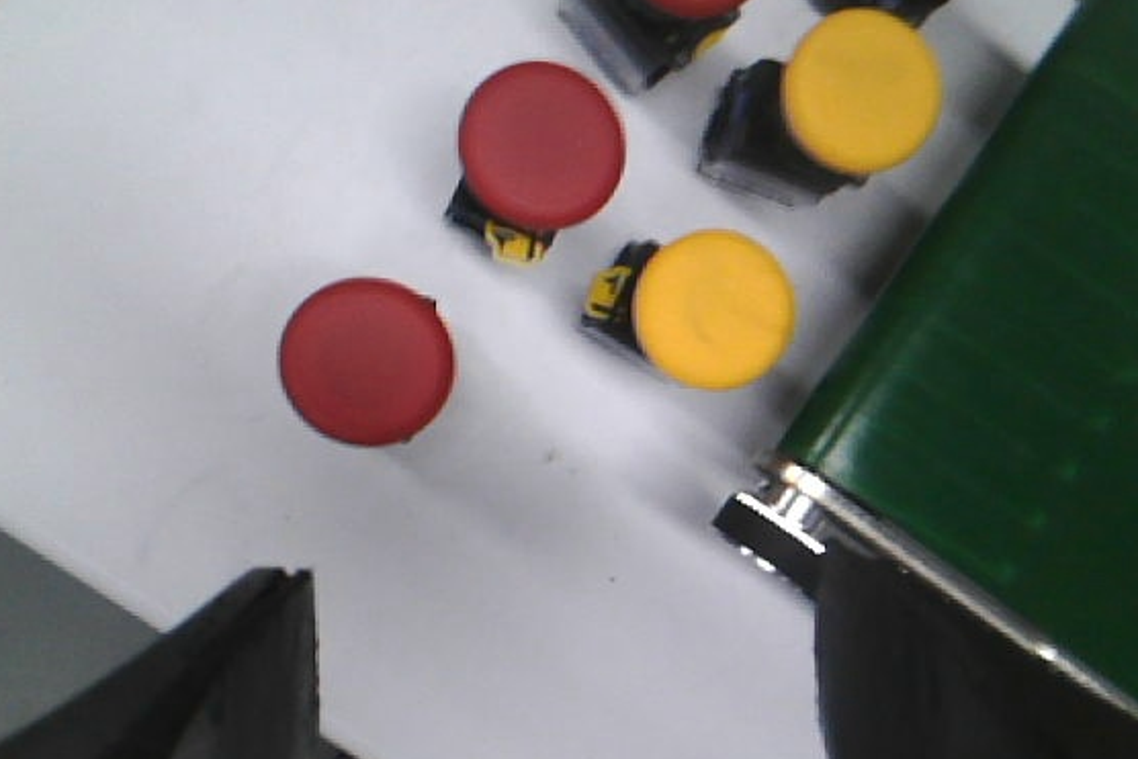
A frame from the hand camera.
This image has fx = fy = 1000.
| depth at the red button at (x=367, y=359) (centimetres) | 22.2 |
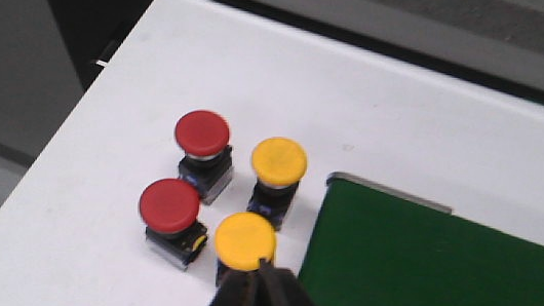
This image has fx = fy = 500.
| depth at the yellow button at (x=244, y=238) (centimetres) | 30.3 |
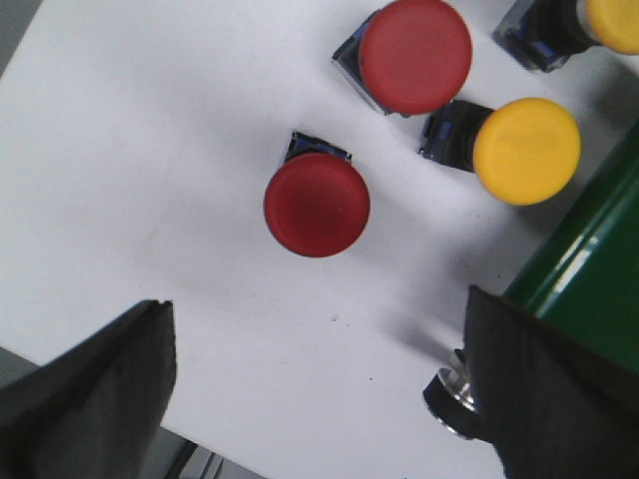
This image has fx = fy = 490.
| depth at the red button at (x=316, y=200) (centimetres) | 17.3 |
